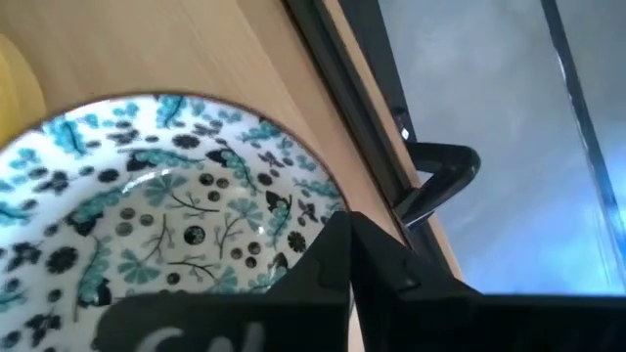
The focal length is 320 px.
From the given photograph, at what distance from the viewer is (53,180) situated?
0.398 feet

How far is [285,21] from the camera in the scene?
0.219 metres

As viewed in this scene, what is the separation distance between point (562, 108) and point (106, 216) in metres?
1.915

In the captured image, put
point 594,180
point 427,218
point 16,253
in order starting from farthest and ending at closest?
point 594,180
point 427,218
point 16,253

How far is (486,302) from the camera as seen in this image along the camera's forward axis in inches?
1.34

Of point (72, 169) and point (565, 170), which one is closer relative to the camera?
point (72, 169)

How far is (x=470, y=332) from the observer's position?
3.6 cm

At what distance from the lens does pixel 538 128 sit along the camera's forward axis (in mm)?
1474

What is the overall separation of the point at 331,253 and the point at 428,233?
222mm

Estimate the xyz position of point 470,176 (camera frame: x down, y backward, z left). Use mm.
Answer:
(1, -243, -122)

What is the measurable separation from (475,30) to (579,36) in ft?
2.018

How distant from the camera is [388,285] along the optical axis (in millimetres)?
61

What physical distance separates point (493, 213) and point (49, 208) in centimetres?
162.8

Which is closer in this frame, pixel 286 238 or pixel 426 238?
pixel 286 238

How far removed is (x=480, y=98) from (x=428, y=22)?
395 mm

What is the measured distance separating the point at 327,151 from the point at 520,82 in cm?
152.6

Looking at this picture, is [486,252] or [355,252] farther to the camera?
[486,252]

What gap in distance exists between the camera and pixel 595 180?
165.8 cm

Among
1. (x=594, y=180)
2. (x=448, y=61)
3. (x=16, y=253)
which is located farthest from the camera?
(x=594, y=180)

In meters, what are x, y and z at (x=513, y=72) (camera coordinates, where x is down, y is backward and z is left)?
(-0.450, -1.379, -0.880)

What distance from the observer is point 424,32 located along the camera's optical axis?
1205mm

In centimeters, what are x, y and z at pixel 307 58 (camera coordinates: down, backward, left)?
(-8.4, -22.8, 0.3)

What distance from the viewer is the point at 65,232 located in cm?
13.4
